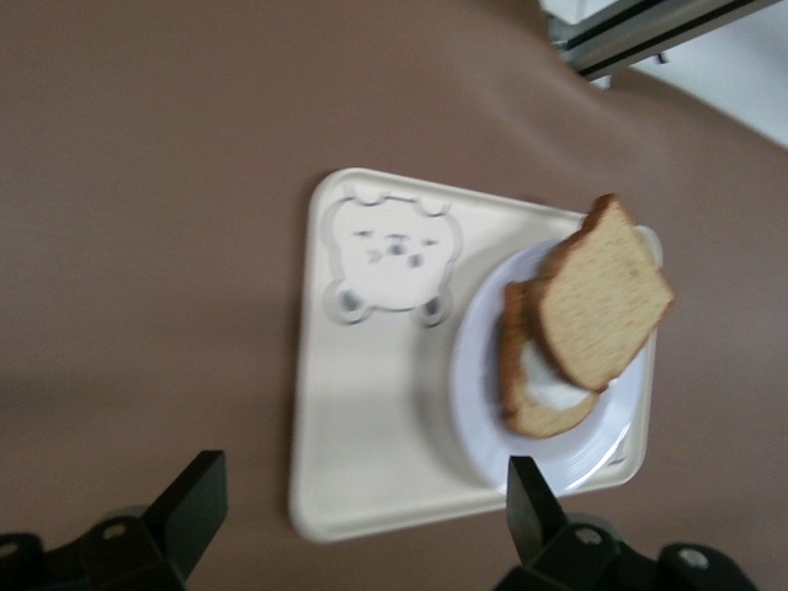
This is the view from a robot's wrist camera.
How far do I shift left or right to line up with the plate at pixel [474, 393] in cm? right: 7.4 centimeters
what sideways move puts the gripper in line with the slice at pixel [605, 308] in cm? right: 17.7 centimeters
I'd like to know the vertical offset, gripper frame, from my fingers' line to the slice at pixel [605, 308]. Use cm. up: 3.7 centimeters
Estimate the straight-line distance from the gripper tips to the tray at pixel [369, 405]. Use cm. 19.7 centimeters
